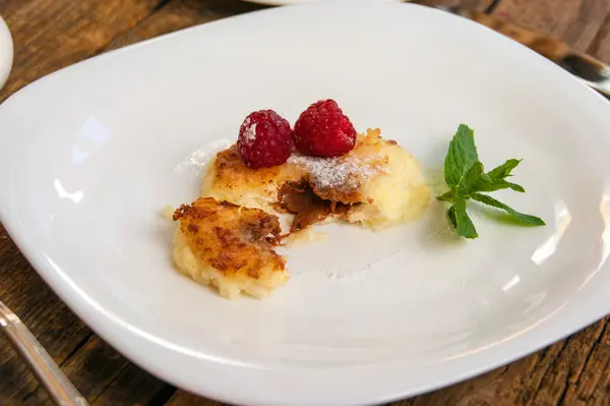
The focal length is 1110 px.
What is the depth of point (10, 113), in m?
0.38
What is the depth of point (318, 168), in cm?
38.8
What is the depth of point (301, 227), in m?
0.38
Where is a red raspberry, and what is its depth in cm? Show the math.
Position in the image: (324, 130)
Endpoints: (295, 125), (355, 136)
Apparent size = √((355 − 295)² + (136 − 125)²) = 61 px
Physical size ≈ 2.1 cm
Distance from the camera = focal length × physical size ÷ apparent size = 1110 × 2.1 ÷ 61 = 38.2 cm
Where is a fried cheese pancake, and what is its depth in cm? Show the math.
Position in the image: (229, 247)
Endpoints: (174, 218), (287, 279)
Apparent size = √((287 − 174)² + (279 − 218)²) = 128 px
Physical size ≈ 4.1 cm
Distance from the camera = focal length × physical size ÷ apparent size = 1110 × 4.1 ÷ 128 = 35.6 cm
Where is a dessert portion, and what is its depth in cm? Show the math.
Position in the image: (294, 189)
Endpoints: (174, 248), (400, 147)
Apparent size = √((400 − 174)² + (248 − 147)²) = 248 px
Physical size ≈ 8.5 cm
Distance from the camera = focal length × physical size ÷ apparent size = 1110 × 8.5 ÷ 248 = 38.0 cm
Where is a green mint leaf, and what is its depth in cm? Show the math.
Position in the image: (508, 210)
Endpoints: (471, 194), (543, 225)
Apparent size = √((543 − 471)² + (225 − 194)²) = 78 px
Physical size ≈ 2.7 cm
Distance from the camera = focal length × physical size ÷ apparent size = 1110 × 2.7 ÷ 78 = 38.4 cm
